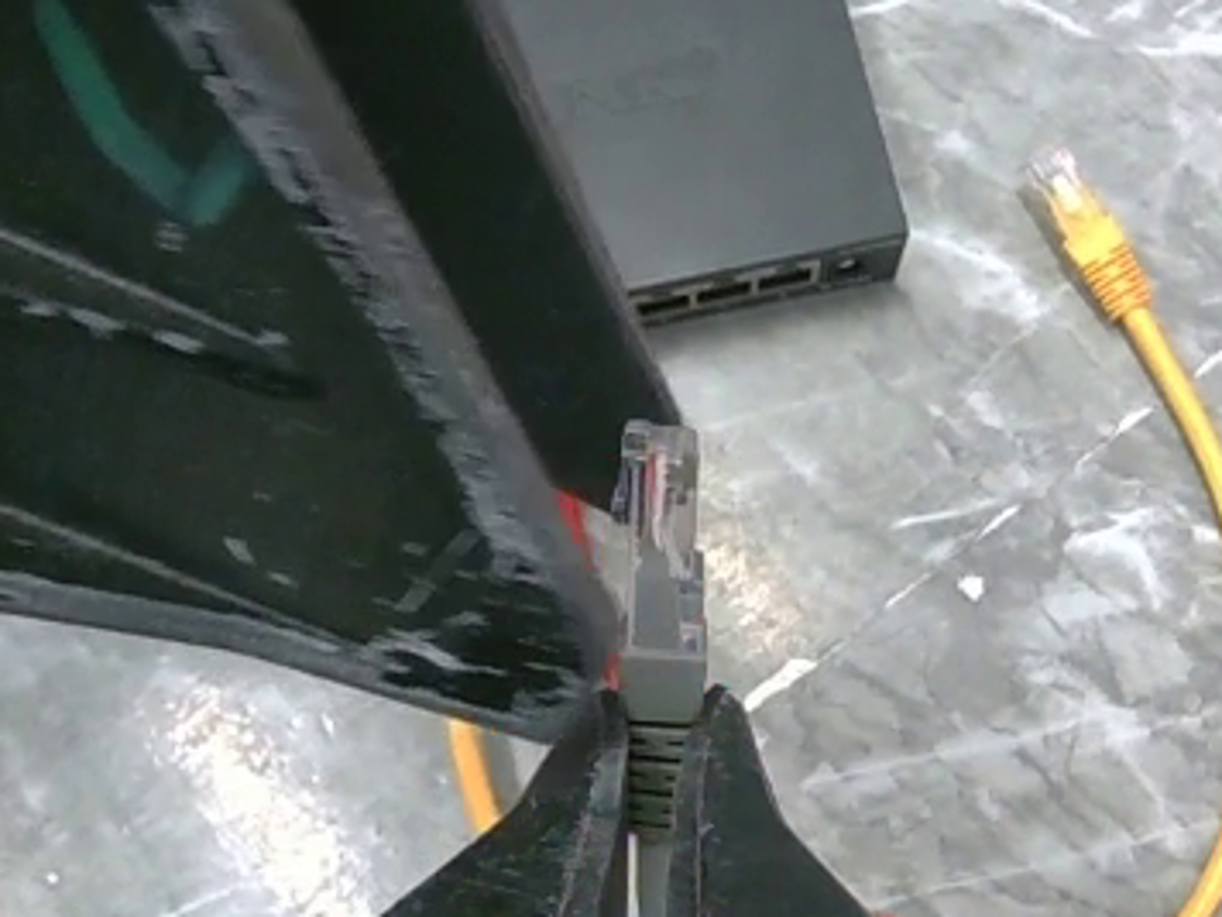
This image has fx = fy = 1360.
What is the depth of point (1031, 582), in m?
0.313
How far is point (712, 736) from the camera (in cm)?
12.9
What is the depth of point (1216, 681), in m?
0.308
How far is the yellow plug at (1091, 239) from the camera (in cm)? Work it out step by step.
Real size ~ 4.4 cm
Edges: (1038, 161), (1137, 306)
Size in pixels = sqrt((1137 - 1038)**2 + (306 - 161)**2) = 176 px
Depth = focal length * real size / size in pixels = 1360 * 4.4 / 176 = 34.0 cm
